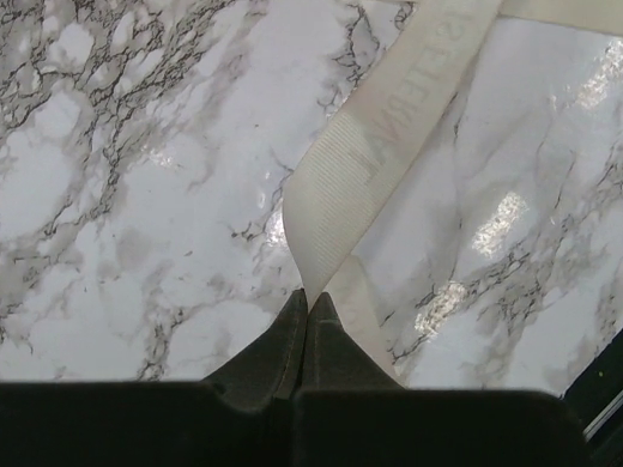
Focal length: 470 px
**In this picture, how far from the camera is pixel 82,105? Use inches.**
11.4 in

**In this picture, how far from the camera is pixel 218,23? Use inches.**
10.4 in

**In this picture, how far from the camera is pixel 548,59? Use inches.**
9.4 in

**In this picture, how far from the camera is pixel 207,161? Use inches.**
11.1 in

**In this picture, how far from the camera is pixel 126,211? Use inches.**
11.8 in

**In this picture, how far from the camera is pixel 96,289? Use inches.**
12.4 in

